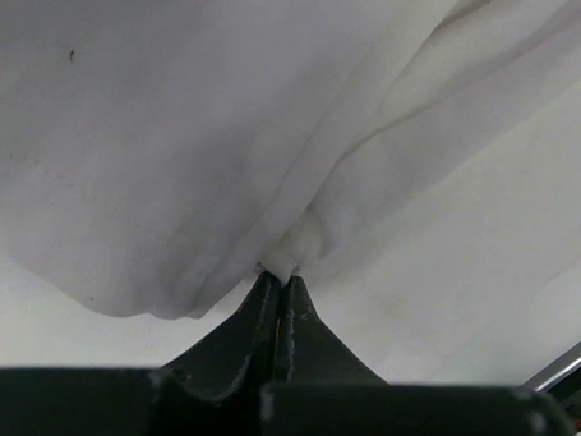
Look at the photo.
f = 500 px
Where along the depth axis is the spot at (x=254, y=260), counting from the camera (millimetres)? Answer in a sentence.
The range from the camera to the spot at (x=254, y=260) is 147 mm.

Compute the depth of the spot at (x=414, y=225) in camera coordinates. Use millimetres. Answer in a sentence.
The camera sees the spot at (x=414, y=225) at a depth of 163 mm.

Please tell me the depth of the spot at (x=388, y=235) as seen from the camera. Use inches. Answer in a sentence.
The z-distance from the camera to the spot at (x=388, y=235) is 6.4 in.

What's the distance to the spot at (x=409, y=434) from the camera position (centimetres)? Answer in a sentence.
The spot at (x=409, y=434) lies at roughly 3.1 cm from the camera.

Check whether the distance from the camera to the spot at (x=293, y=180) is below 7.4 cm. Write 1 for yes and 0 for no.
0

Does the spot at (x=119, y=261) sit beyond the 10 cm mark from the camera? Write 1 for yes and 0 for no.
1

